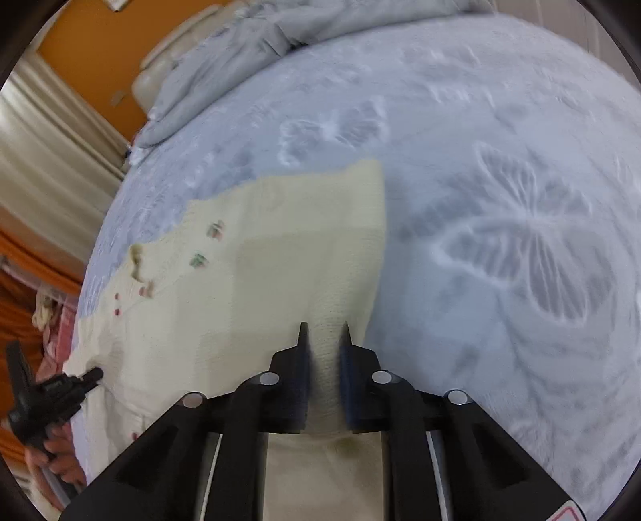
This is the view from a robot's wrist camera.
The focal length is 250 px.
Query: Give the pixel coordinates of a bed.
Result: (500, 200)
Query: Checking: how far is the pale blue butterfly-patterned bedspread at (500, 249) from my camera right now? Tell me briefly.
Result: 11.9 cm from the camera.
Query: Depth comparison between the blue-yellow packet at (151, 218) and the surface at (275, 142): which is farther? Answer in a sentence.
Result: I don't see the blue-yellow packet anywhere in the frame.
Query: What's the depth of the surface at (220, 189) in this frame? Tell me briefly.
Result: Estimated at 27.7 cm.
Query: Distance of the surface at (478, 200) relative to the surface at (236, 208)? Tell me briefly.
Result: 20.8 cm or so.
